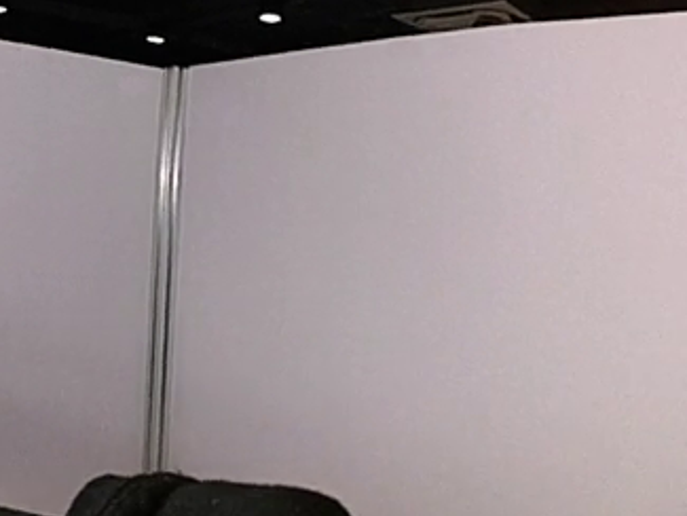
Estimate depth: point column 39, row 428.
~100.9 cm

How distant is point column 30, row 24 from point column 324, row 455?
~370.2 cm

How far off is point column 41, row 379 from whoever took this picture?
~100.8 cm

